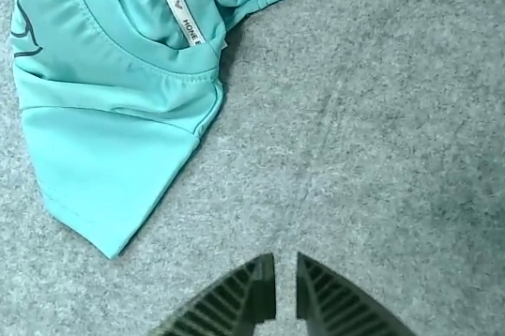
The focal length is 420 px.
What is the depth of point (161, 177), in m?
0.287
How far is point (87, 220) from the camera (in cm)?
29.6
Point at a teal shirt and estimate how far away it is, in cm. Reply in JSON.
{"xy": [104, 109], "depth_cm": 29.2}
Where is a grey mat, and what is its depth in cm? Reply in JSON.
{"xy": [451, 109], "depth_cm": 25.5}
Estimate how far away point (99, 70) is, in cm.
28.9
